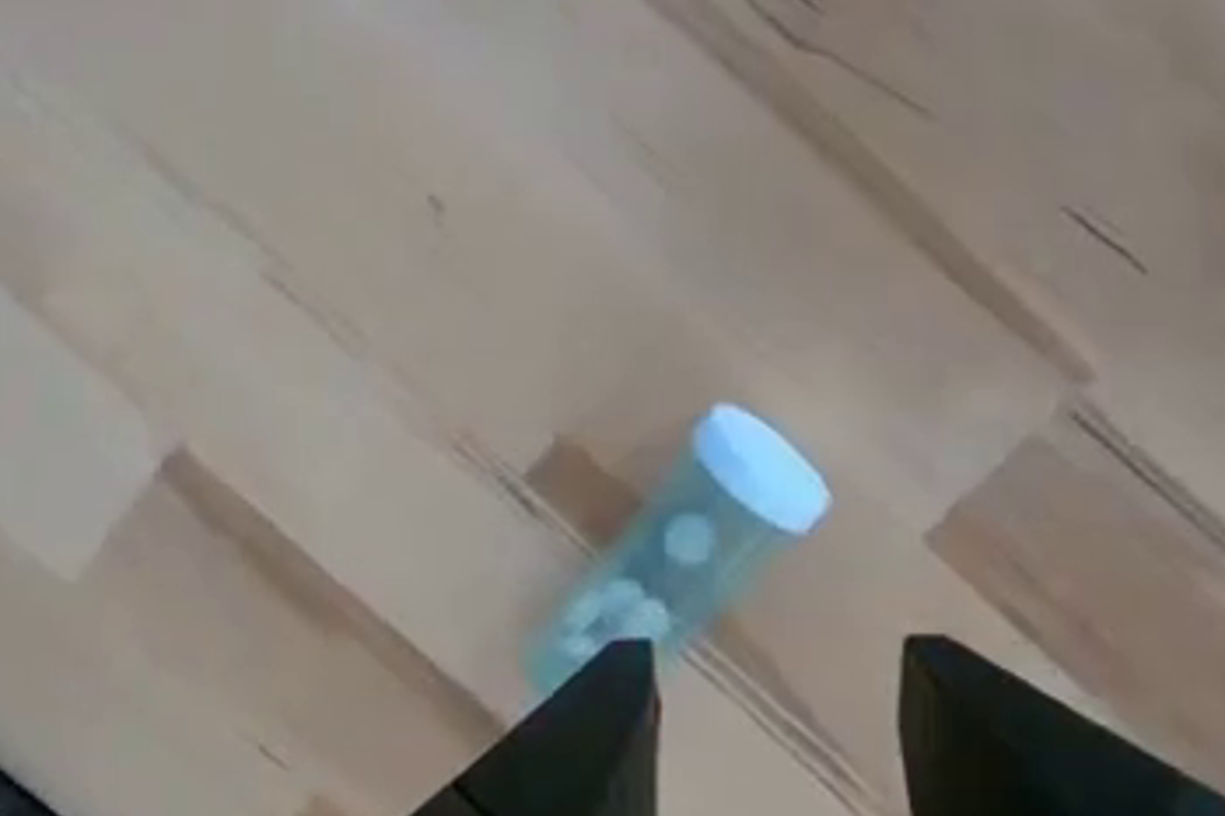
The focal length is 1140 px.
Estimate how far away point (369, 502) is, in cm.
22.4
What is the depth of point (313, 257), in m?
0.211
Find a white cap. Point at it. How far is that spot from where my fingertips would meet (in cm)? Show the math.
Where the fingertips would meet: at (796, 680), depth ≈ 10.9 cm
White cap: at (761, 471), depth ≈ 20.7 cm
Ahead = object depth - fingertip depth = 20.7 - 10.9 = 9.8 cm
Right of the fingertips ≈ 0.3 cm
Down from the fingertips ≈ -2.1 cm
Distance = √(ahead² + right² + down²) = √(9.8² + 0.3² + (-2.1)²) = 10.0 cm
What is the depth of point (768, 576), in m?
0.220
